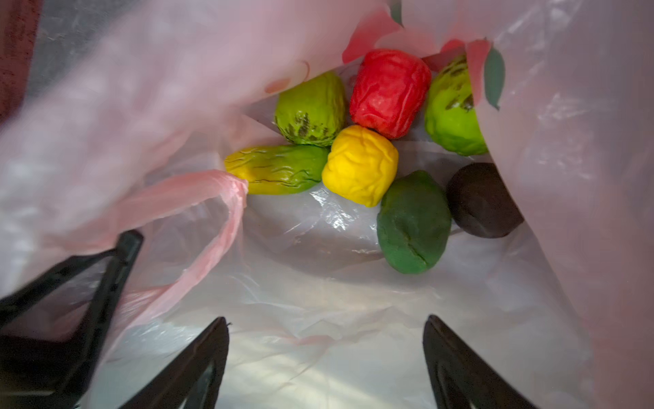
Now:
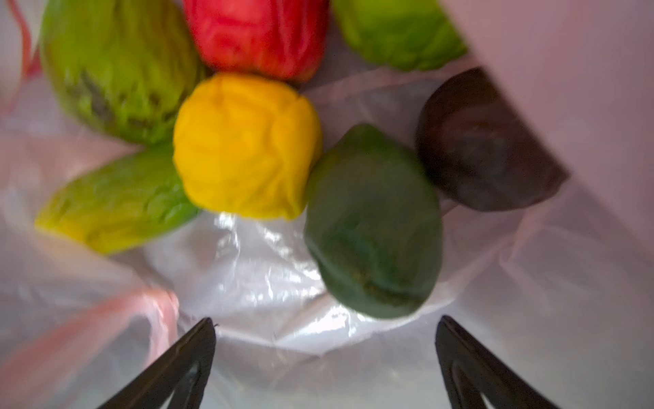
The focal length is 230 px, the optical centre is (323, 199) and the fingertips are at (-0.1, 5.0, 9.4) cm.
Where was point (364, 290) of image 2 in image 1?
[407, 246]
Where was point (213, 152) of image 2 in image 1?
[354, 164]
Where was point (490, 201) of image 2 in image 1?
[476, 230]
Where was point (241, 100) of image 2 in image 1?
[371, 143]
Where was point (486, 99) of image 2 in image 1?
[486, 182]
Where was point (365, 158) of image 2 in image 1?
[423, 186]
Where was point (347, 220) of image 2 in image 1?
[409, 211]
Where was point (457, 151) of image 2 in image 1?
[466, 200]
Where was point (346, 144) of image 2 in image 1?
[413, 178]
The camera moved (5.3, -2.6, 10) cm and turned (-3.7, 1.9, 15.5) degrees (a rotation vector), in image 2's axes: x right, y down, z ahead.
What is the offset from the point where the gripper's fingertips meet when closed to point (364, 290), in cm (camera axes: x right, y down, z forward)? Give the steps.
Same point in image 1: (407, 246)
Lens distortion: small
Corrected for the turn = (407, 246) rotated by (3.7, -1.9, -15.5) degrees = (405, 208)
Disparity in y = 208 - 290 = -82 px
Pixels from centre = 208 - 199 = 9 px
Depth = (focal length * move down - pixels from centre * move ahead) / disparity = (230 * (-2.6) - 9 * 10) / (-82) = (-598 - 90) / (-82) = -688 / (-82) = 8.4 cm
Right of the camera ~ 1.5 cm
Down from the camera ~ 3.1 cm
From the fingertips = (right, down, depth) - fingertips = (1.5, 3.1, 8.4) - (-0.1, 5.0, 9.4) = (1.6, -1.9, -1.0) cm
Would the fingertips close on that exact spot? no
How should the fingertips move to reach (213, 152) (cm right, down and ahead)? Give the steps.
Same point in image 1: (354, 164)
Lens distortion: small
Corrected for the turn = (354, 164) rotated by (3.7, -1.9, -15.5) degrees = (334, 143)
Disparity in x = 334 - 213 = 121 px
Pixels from centre = 334 - 323 = 11 px
Depth = (focal length * move right - pixels from centre * move ahead) / disparity = (230 * 5.3 - 11 * 10) / 121 = (1219 - 110) / 121 = 1109 / 121 = 9.2 cm
Right of the camera ~ -4.4 cm
Down from the camera ~ -1.7 cm
From the fingertips = (right, down, depth) - fingertips = (-4.4, -1.7, 9.2) - (-0.1, 5.0, 9.4) = (-4.3, -6.7, -0.2) cm
Would the fingertips close on that exact spot? no
